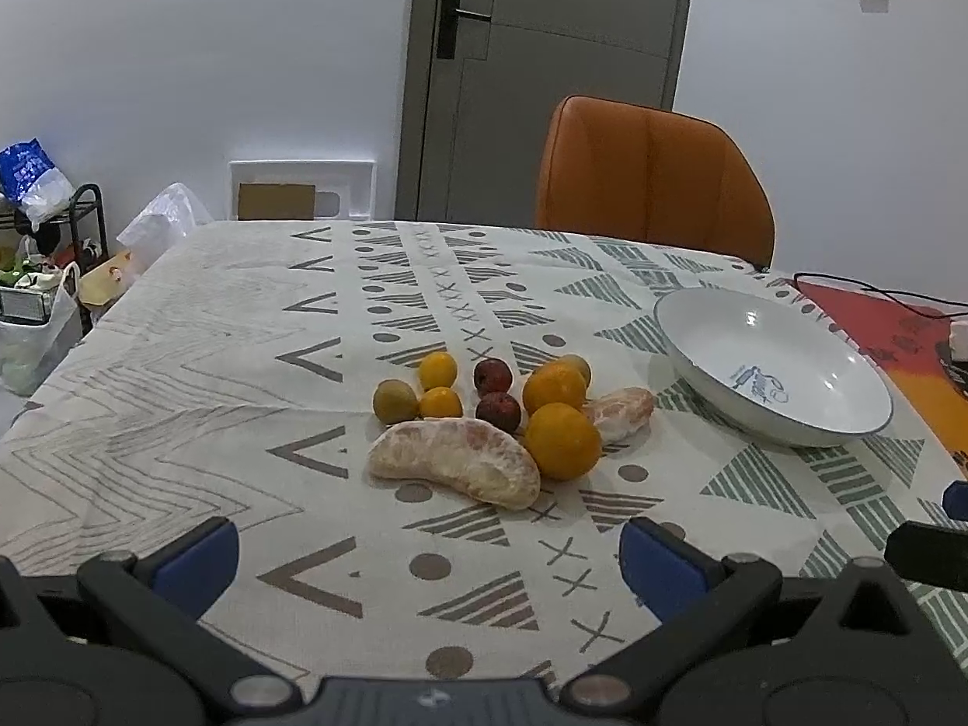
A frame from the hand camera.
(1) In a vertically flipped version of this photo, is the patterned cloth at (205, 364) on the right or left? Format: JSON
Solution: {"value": "left"}
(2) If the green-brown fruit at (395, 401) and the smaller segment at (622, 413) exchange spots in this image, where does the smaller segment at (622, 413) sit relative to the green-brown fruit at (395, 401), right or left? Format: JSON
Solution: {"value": "left"}
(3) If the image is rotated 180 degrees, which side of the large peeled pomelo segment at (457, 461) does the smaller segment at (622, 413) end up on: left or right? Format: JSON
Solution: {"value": "left"}
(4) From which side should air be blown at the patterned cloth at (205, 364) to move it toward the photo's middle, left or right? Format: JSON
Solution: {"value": "left"}
